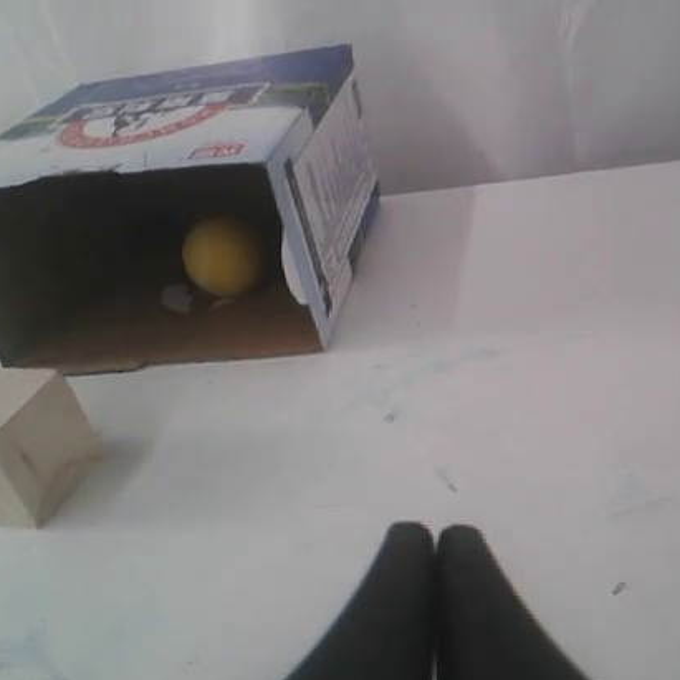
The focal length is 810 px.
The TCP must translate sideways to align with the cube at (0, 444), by twenty-two centimetres left.
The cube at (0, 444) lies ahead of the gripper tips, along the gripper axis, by twenty-eight centimetres.
